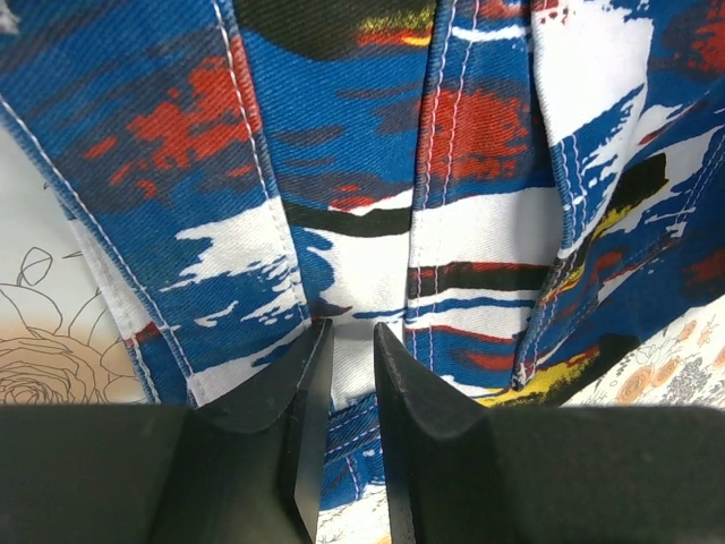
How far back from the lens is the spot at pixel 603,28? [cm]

Around 12.4 cm.

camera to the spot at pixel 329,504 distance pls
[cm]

15.8 cm.

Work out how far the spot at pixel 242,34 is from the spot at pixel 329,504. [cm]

Roughly 14.9 cm.

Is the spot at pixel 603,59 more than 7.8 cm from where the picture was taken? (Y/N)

Y.

